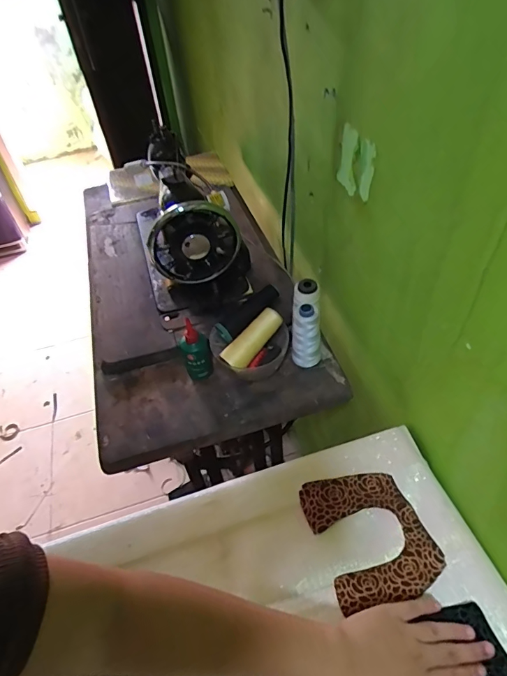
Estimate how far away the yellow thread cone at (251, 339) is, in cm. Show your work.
Edges: (228, 365), (279, 314)
Real span ≈ 11.2 cm
Span in pixels = √((279 - 228)² + (365 - 314)²) = 72 px
Focal length ≈ 430 px
Depth = focal length · real span / span in pixels = 430 · 11.2 / 72 = 66.9 cm
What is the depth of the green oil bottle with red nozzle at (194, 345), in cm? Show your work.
Edges: (186, 317), (206, 378)
Real span ≈ 10.1 cm
Span in pixels = √((206 - 186)² + (378 - 317)²) = 64 px
Depth = focal length · real span / span in pixels = 430 · 10.1 / 64 = 67.9 cm
